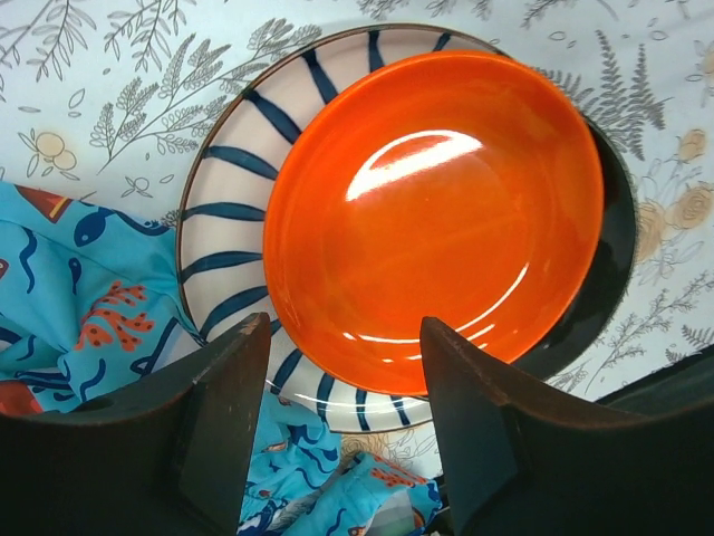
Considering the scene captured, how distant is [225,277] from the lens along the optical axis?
0.204 m

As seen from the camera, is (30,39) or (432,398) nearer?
(432,398)

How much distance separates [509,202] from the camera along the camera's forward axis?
0.197 m

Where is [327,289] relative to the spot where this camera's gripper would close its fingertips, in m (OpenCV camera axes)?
(-0.008, -0.010, 0.047)

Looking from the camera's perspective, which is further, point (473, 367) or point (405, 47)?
point (405, 47)

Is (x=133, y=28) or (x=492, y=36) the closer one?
(x=133, y=28)

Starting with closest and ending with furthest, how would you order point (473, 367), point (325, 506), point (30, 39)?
point (473, 367) → point (30, 39) → point (325, 506)

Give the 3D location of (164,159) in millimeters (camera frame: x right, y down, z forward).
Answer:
(-80, -49, 189)

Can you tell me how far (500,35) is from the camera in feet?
0.668

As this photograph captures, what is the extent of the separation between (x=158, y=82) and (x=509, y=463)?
18.5cm

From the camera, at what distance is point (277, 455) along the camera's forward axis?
0.220m

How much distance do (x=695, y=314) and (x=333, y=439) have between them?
266 mm

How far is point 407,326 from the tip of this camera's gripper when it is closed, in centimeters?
7.0

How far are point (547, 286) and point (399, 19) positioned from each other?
0.454 feet

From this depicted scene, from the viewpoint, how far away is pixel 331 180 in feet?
0.585

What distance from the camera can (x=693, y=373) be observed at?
0.321 metres

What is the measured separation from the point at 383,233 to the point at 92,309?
0.123 metres

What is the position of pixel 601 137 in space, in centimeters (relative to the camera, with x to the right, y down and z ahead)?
(10.7, -5.6, 18.2)

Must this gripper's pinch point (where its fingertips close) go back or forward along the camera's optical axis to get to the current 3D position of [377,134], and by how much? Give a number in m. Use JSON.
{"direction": "forward", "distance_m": 0.025}

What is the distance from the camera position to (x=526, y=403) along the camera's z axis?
0.075 metres

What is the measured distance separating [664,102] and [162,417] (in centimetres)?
28.8

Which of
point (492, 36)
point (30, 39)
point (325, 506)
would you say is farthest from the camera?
point (325, 506)

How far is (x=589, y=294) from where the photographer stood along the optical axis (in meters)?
0.211

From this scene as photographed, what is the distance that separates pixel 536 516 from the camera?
0.212 feet

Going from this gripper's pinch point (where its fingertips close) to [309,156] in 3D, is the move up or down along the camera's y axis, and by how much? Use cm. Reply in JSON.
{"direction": "up", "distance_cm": 6.1}

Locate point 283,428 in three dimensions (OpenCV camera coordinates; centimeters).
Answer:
(-2.9, 7.0, 19.7)
